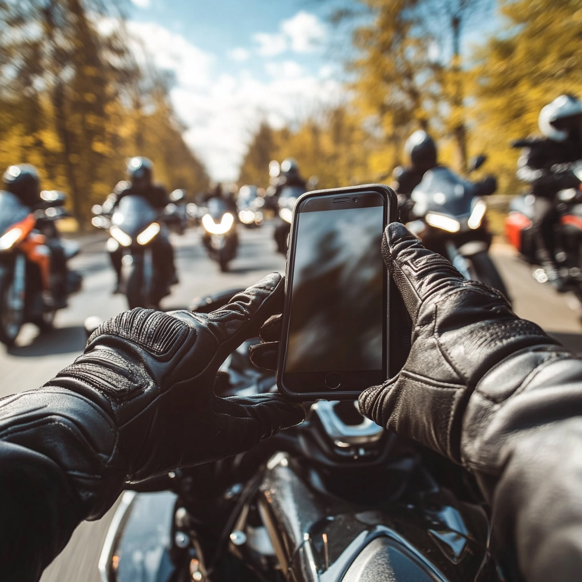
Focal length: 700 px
[request] Determine the additional camera distance of the black phone case at pixel x=289, y=269 over point x=78, y=389. Measure in mm. Roughly is fine. Write numbers in words.
[reply] eighty-one millimetres
[request] How far off is the rider's glove at pixel x=445, y=346 from whoever took this picture? Measure in mm. Roughly is fine. Write numbers in words.
[reply] four hundred five millimetres
[request] how far away is the smartphone from the camera in this shot
Measure in mm. Roughly is fine. Write numbers in words.
[reply] four hundred eighty-five millimetres
[request] For this image, determine the depth of point x=469, y=362. Measure in mm. Roughly is fine. Write numbers in words.
[reply] three hundred eighty-six millimetres
[request] Judge whether point x=576, y=418 lies more than 210 millimetres away from the camera. Answer yes or no.
[reply] yes
[request] Estimate depth: point x=289, y=456. Measure in mm. Roughly is fine. Write numbers in words.
[reply] five hundred fifty millimetres
